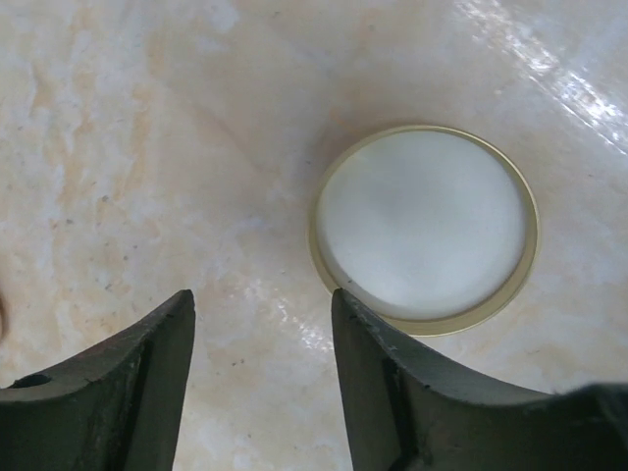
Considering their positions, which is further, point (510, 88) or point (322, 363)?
point (322, 363)

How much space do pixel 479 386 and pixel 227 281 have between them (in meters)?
0.151

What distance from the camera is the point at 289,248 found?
19.3 centimetres

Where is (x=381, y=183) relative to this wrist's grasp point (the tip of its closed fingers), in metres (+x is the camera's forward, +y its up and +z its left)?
(0.025, 0.042, -0.044)

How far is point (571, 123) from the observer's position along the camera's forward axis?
0.507 feet

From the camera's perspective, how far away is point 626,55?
0.477ft

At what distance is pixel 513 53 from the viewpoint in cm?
15.1

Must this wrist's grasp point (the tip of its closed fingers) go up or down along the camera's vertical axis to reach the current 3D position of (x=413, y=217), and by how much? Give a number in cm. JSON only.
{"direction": "up", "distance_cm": 2.9}

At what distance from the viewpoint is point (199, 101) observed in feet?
0.589

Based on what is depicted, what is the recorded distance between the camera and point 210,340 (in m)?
0.221

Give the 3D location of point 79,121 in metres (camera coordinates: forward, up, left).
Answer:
(0.195, 0.055, 0.113)

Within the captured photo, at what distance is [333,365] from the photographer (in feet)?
0.686

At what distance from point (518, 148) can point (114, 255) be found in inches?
7.62

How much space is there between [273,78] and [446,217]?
0.291ft

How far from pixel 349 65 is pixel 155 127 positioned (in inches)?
3.57

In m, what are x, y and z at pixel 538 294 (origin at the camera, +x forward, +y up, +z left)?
(0.176, -0.024, -0.088)

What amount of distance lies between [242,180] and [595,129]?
0.435 feet

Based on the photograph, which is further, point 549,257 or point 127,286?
point 127,286

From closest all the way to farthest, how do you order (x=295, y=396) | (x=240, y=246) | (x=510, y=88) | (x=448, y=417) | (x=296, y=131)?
(x=448, y=417) → (x=510, y=88) → (x=296, y=131) → (x=240, y=246) → (x=295, y=396)

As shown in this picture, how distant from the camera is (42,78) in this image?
19.2cm

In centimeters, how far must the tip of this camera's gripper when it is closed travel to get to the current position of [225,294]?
6.8

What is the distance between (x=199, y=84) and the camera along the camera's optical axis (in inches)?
6.98

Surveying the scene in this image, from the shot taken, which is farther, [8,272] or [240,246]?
[8,272]

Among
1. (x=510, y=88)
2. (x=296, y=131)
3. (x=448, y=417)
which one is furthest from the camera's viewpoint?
(x=296, y=131)

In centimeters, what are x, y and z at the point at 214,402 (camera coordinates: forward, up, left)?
(23.5, -9.5, 5.7)

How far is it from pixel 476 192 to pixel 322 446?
154 mm

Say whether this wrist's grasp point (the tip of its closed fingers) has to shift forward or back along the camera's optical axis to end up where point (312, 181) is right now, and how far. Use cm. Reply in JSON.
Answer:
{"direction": "forward", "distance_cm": 3.3}
